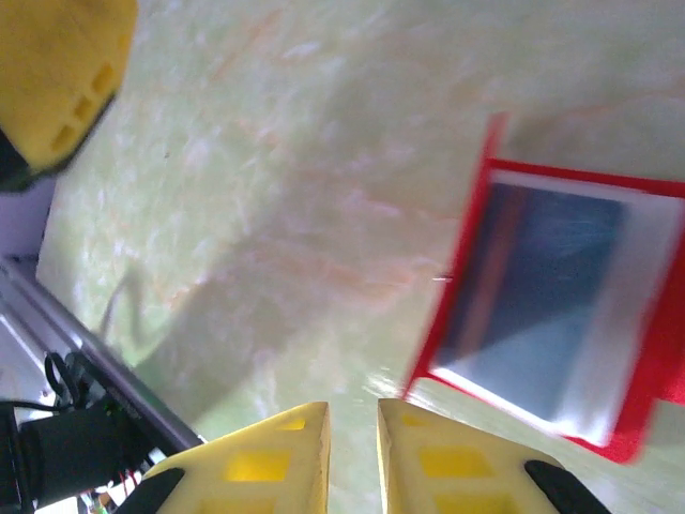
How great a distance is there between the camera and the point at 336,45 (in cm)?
24.8

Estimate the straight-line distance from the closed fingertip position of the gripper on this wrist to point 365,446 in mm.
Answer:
142

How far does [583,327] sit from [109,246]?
1.229 feet

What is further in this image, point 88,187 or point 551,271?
point 88,187

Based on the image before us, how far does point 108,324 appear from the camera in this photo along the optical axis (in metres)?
0.368

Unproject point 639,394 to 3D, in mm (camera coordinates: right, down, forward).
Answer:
(110, 51, 154)

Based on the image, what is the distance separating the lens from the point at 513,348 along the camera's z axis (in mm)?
176

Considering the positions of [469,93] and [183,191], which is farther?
[183,191]

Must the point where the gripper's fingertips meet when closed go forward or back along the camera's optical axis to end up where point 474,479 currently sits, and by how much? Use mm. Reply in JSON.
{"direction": "back", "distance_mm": 33}

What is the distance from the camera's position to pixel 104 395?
1.131 ft

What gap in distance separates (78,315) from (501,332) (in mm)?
394

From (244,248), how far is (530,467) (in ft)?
0.786

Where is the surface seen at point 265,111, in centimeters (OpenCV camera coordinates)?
(-5.3, -9.7, 27.6)

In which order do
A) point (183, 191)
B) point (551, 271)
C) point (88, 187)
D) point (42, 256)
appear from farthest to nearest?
point (42, 256) → point (88, 187) → point (183, 191) → point (551, 271)

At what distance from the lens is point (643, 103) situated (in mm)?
163

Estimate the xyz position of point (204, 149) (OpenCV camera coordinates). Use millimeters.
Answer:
(-104, -80, 309)

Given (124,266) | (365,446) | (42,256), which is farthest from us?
(42,256)

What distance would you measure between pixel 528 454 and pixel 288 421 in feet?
0.141

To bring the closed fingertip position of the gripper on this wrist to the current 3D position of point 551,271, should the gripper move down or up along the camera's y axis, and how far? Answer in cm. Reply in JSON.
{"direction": "up", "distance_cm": 3.1}

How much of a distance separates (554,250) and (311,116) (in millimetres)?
159

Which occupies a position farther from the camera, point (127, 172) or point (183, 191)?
point (127, 172)

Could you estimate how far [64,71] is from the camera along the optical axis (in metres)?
0.124

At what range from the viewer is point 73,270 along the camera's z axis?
0.410 meters

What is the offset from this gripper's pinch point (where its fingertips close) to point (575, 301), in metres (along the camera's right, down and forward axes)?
(0.090, -0.019, 0.072)

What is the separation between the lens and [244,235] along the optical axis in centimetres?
28.0

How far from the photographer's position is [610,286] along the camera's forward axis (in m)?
0.159

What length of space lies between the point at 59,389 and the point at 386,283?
0.340 m
